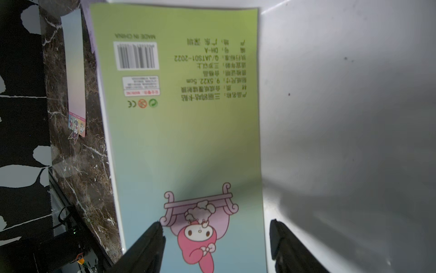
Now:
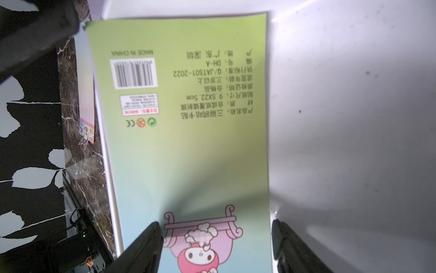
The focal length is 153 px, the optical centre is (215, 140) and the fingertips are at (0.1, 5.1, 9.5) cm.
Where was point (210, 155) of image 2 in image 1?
[209, 134]
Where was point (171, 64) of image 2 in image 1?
[172, 49]
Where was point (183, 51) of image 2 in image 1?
[184, 38]
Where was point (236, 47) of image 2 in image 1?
[231, 37]
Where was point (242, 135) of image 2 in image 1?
[237, 116]
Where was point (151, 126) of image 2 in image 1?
[152, 107]
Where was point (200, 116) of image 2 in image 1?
[199, 98]
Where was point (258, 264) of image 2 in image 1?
[253, 238]
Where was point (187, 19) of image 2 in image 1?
[188, 8]
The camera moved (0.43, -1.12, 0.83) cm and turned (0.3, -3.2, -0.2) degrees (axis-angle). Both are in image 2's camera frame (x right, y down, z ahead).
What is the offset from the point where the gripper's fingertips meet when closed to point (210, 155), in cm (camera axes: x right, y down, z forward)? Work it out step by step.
Match in image 1: (209, 134)
Lens distortion: small
With the camera's turn undone = (209, 134) rotated by (-0.3, 3.2, 0.2) degrees = (218, 135)
Disparity in y = 135 − 155 = -20 px
Pixels from centre = 135 − 140 = -5 px
Depth = (focal length × move down − pixels from centre × move ahead) / disparity = (153 × (-1.12) − (-5) × 0.83) / (-20) = (-171.36 − (-4.15)) / (-20) = -167.21 / (-20) = 8.4 cm
Right of the camera = (x − centre x) × depth / focal length = (210 − 215) × 8.4 / 153 = -0.3 cm
Down from the camera = (y − centre y) × depth / focal length = (155 − 140) × 8.4 / 153 = 0.8 cm
Offset = (right, down, depth) − fingertips = (-0.3, 0.8, 8.4) − (0.1, 5.1, 9.5) = (-0.4, -4.3, -1.1) cm
Is that point where the fingertips would close? no
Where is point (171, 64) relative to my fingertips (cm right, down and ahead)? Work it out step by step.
Match in image 1: (172, 49)
Lens distortion: small, but non-square pixels can throw off triangulation
Estimated depth ≈ 8.3 cm
Right of the camera ≈ -2.4 cm
Down from the camera ≈ -3.8 cm
Offset = (right, down, depth) − fingertips = (-2.4, -3.8, 8.3) − (0.1, 5.1, 9.5) = (-2.5, -8.9, -1.2) cm
Is that point where the fingertips would close? no
